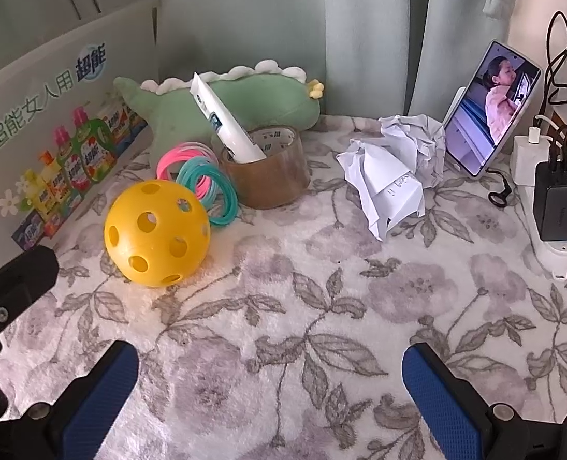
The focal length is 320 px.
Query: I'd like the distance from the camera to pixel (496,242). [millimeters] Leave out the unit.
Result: 268
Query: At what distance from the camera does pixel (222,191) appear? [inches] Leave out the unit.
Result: 13.1
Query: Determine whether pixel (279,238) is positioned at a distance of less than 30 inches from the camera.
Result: yep
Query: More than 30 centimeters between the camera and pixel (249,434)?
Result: nope
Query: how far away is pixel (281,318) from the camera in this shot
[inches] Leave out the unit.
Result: 9.5
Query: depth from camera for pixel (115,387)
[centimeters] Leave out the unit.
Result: 8.1
